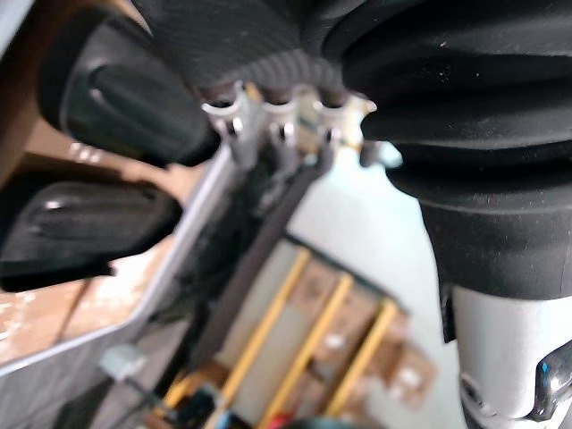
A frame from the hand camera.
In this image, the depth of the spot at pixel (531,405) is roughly 99 mm.
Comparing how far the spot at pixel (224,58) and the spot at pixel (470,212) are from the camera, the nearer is the spot at pixel (470,212).
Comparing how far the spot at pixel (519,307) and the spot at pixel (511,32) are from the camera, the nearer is the spot at pixel (511,32).
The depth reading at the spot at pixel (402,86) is 63 mm.
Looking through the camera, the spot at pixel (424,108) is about 59 mm away.
